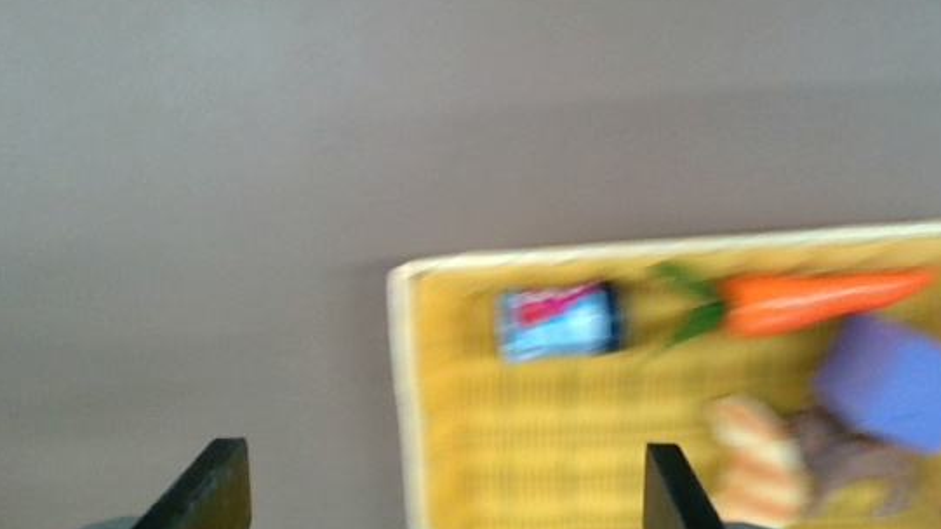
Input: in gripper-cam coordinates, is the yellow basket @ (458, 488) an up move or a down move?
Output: down
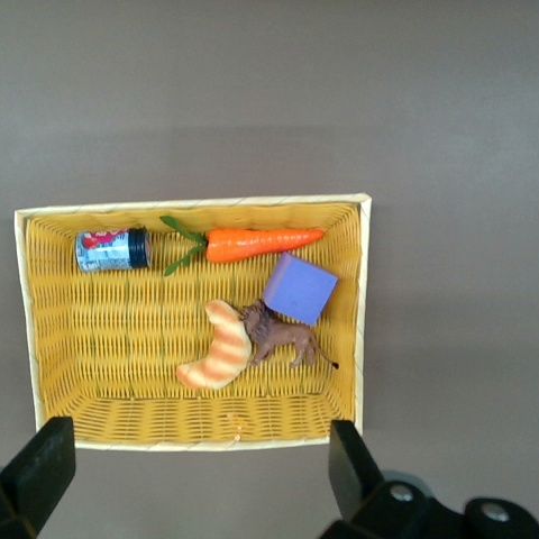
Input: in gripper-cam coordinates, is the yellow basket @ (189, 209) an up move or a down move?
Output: up
